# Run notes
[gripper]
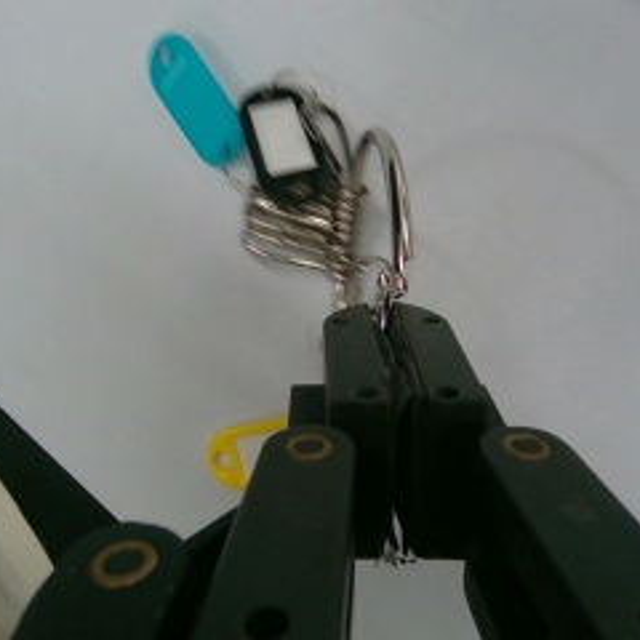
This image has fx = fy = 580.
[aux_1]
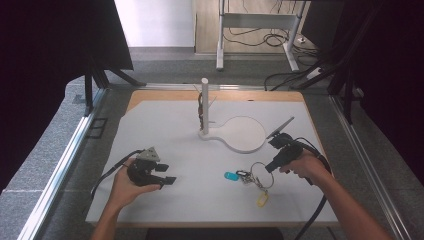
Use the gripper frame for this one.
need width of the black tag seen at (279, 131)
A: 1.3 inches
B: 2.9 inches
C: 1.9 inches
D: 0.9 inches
D
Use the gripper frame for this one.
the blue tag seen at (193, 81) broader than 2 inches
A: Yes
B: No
B
